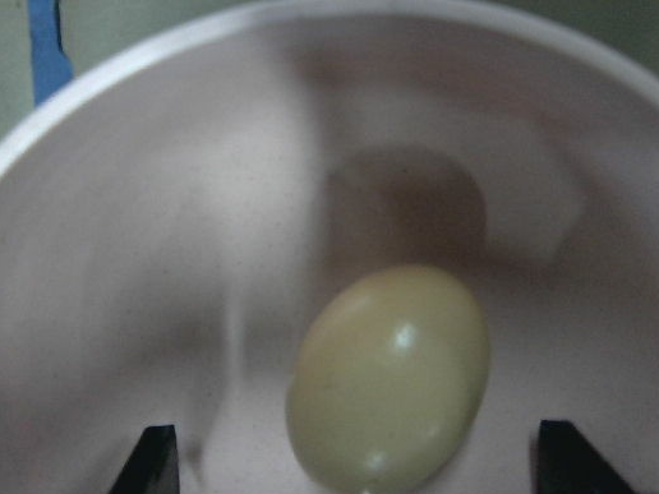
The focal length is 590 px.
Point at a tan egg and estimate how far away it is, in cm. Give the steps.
Location: (390, 374)
Opposite edges: (299, 355), (477, 406)
Apparent size = √((477 − 299)² + (406 − 355)²) = 185 px
True size ≈ 4.3 cm
Depth = focal length × true size ÷ apparent size = 590 × 4.3 ÷ 185 = 13.7 cm
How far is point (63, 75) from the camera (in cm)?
14.9
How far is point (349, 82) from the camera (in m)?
0.124
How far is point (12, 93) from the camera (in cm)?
14.9
